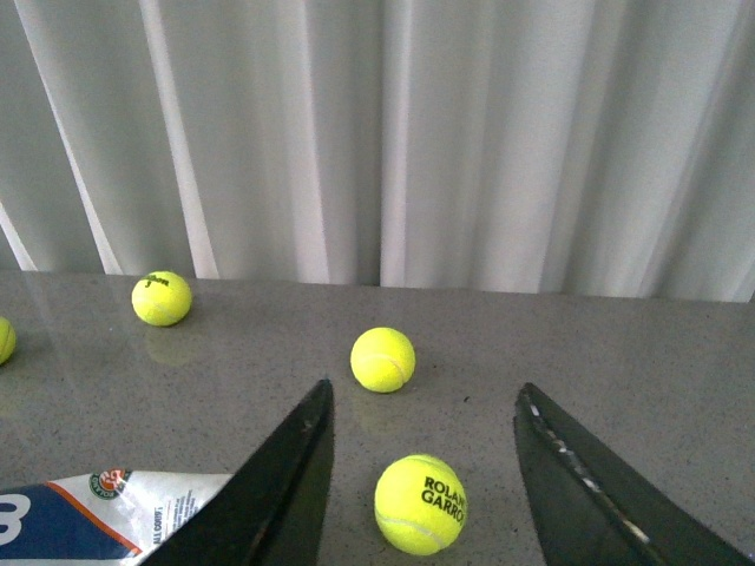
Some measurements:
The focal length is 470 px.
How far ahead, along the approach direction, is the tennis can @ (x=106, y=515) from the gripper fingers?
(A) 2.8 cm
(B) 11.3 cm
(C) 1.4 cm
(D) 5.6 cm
B
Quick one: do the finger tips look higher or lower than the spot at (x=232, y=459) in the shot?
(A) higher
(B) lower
A
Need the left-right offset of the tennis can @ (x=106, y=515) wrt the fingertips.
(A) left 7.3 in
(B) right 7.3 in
A
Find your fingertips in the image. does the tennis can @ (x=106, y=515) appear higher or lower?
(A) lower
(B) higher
A
